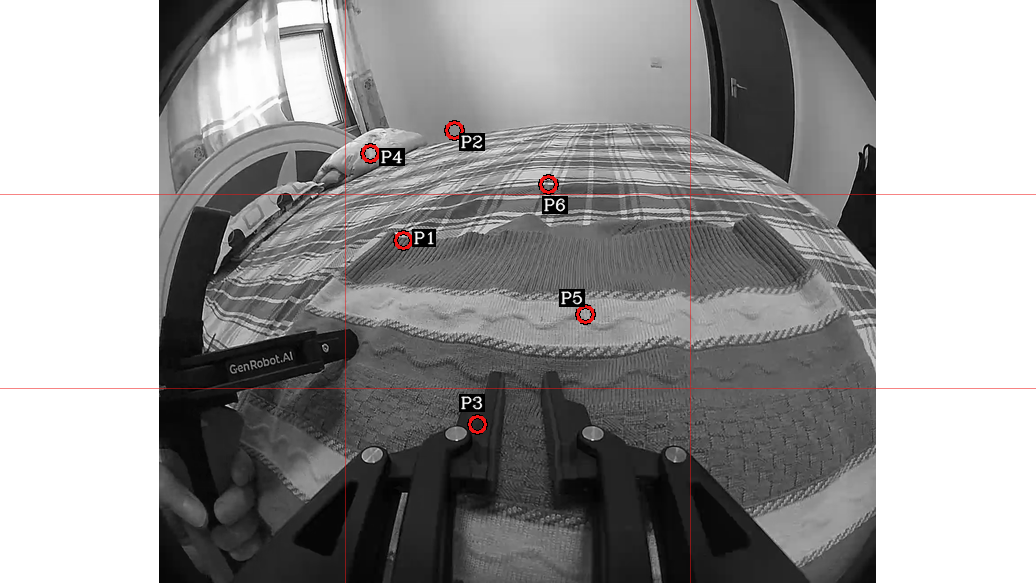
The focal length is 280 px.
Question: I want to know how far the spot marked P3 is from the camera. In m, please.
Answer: 0.085

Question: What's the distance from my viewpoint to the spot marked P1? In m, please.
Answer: 0.249

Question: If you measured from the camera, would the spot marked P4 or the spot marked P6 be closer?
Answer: spot marked P6

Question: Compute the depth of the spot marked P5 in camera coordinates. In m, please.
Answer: 0.140

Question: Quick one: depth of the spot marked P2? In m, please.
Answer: 1.855

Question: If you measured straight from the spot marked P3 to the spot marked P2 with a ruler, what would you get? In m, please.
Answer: 2.367

